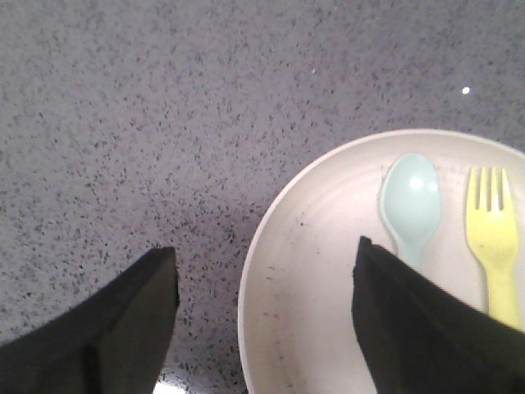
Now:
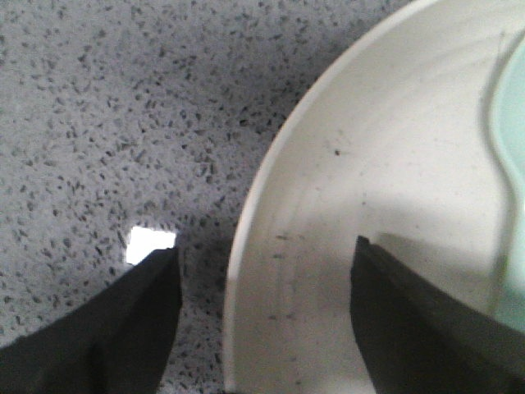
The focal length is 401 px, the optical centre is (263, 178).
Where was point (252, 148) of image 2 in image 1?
[256, 224]
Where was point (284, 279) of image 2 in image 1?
[273, 294]
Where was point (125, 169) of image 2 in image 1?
[186, 234]
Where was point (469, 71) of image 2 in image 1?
[368, 184]
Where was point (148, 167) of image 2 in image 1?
[198, 233]
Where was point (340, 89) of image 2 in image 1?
[300, 188]
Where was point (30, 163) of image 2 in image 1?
[133, 231]
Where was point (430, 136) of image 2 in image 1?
[352, 217]
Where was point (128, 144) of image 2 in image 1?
[188, 221]
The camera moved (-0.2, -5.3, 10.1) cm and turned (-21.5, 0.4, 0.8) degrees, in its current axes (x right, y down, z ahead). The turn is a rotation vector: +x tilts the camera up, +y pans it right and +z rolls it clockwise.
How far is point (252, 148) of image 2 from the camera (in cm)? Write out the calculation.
In image 1: (256, 224)
Lens distortion: small
Corrected for the turn = (256, 224) rotated by (21.5, -0.4, -0.8) degrees = (253, 71)
Disparity in y = 71 - 148 = -77 px
Pixels from centre = 71 - 178 = -107 px
Depth = (focal length * move down - pixels from centre * move ahead) / disparity = (401 * (-5.3) - (-107) * 10.1) / (-77) = (-2125.3 - (-1080.7)) / (-77) = -1044.6 / (-77) = 13.6 cm
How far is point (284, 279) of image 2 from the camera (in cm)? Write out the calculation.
In image 1: (273, 294)
Lens distortion: small
Corrected for the turn = (273, 294) rotated by (21.5, -0.4, -0.8) degrees = (270, 140)
Disparity in y = 140 - 279 = -139 px
Pixels from centre = 140 - 178 = -38 px
Depth = (focal length * move down - pixels from centre * move ahead) / disparity = (401 * (-5.3) - (-38) * 10.1) / (-139) = (-2125.3 - (-383.8)) / (-139) = -1741.5 / (-139) = 12.5 cm
